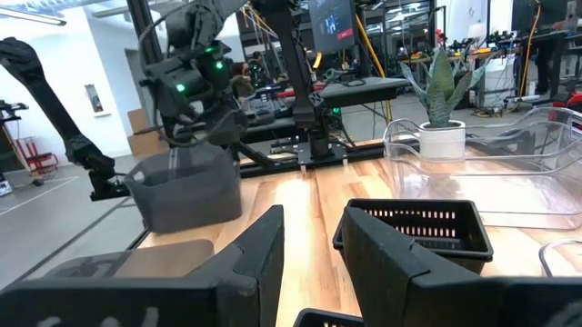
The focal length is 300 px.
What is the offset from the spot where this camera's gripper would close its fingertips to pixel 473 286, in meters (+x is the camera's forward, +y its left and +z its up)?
(-0.065, -0.017, 0.000)

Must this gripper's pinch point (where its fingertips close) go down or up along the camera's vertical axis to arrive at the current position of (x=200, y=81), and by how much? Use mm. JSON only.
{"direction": "up", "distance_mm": 146}

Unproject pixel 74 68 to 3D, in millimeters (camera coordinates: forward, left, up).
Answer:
(3937, 2904, 1305)

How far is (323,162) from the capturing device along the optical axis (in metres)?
0.75

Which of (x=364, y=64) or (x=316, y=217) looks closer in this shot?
(x=316, y=217)

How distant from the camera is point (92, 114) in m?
4.17

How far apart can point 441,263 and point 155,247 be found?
1.700ft

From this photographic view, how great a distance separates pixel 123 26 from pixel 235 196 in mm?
5090

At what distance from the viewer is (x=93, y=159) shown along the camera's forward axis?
726 millimetres

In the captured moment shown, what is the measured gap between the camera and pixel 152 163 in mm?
574

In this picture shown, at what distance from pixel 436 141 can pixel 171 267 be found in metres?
0.57

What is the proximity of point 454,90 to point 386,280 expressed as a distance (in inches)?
25.85

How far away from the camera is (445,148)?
63.0cm

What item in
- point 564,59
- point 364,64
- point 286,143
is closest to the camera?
point 286,143

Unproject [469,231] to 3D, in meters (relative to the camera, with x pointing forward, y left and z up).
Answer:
(0.349, -0.216, -0.079)

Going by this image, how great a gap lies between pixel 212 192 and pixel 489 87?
4369 millimetres

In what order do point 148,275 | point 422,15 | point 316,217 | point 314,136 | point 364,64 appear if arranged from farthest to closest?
point 422,15, point 364,64, point 314,136, point 316,217, point 148,275

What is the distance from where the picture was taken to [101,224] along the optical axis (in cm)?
246.2

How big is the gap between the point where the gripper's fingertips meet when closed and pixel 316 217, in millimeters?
416

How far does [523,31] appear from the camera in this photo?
11.670 feet

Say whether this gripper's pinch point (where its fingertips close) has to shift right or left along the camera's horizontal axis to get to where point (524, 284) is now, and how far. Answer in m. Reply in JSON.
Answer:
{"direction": "right", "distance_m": 0.019}

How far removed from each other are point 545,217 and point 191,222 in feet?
1.81

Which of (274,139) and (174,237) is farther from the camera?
(274,139)

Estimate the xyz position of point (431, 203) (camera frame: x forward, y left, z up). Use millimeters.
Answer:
(383, -186, -50)

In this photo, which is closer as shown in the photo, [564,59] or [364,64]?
[364,64]

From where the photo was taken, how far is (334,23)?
3.719ft

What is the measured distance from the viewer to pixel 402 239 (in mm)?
77
